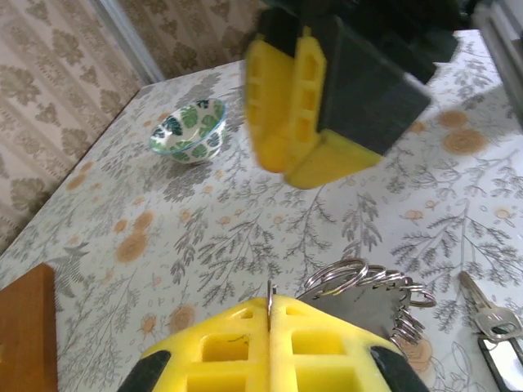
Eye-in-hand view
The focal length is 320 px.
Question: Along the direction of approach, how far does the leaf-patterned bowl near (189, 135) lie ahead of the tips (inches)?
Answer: 16.8 inches.

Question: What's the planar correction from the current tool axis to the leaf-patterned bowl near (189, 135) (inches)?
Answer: Left by 4.8 inches and down by 2.4 inches.

